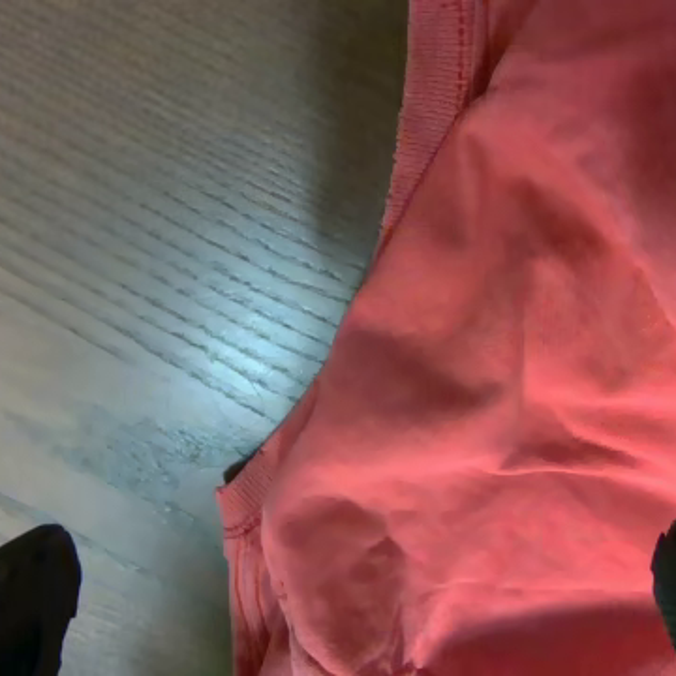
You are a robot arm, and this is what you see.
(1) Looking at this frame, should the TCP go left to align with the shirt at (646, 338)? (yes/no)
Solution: no
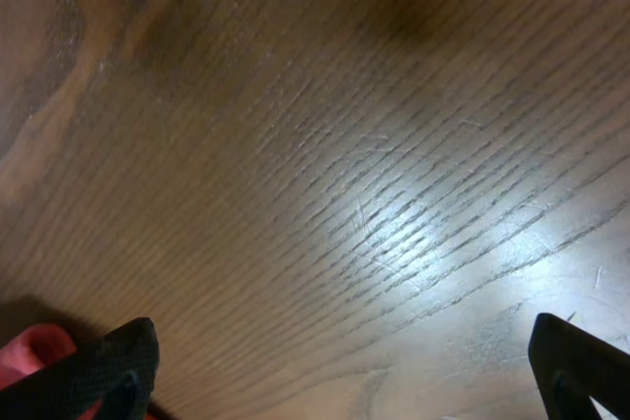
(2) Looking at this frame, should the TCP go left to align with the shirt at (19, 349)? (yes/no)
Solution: yes
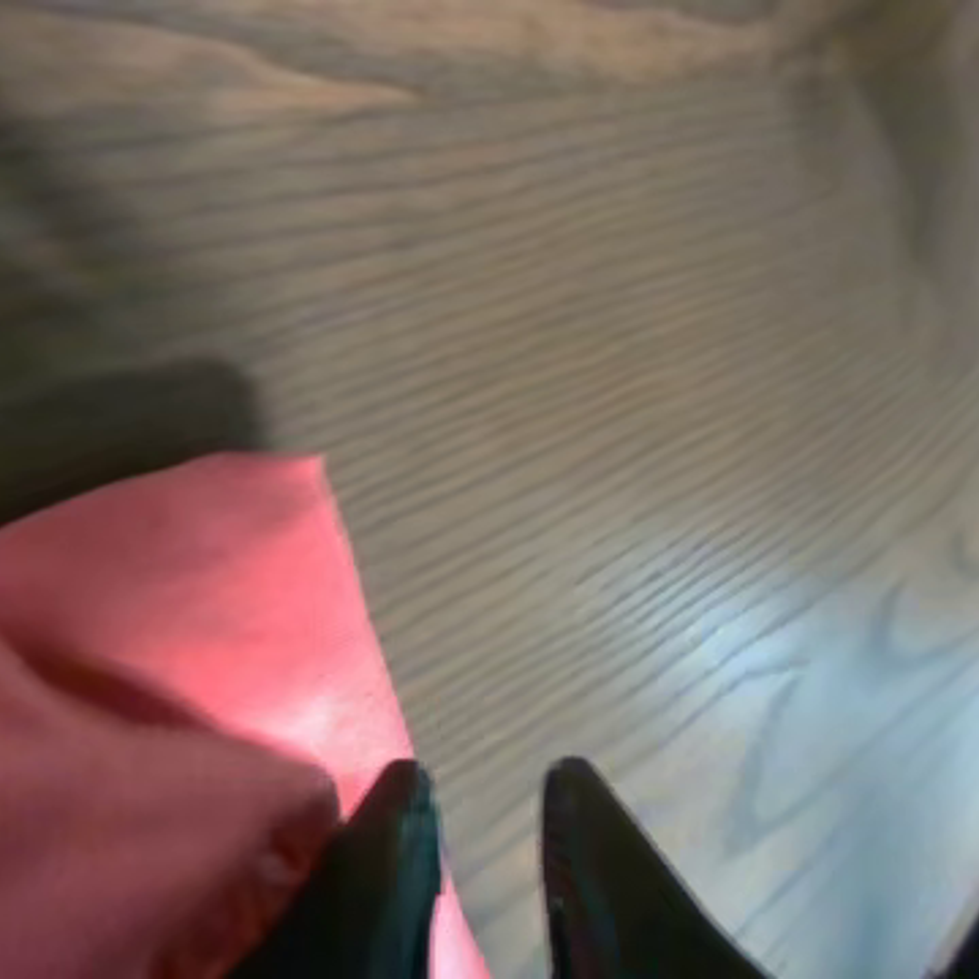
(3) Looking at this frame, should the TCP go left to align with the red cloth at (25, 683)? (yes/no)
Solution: yes
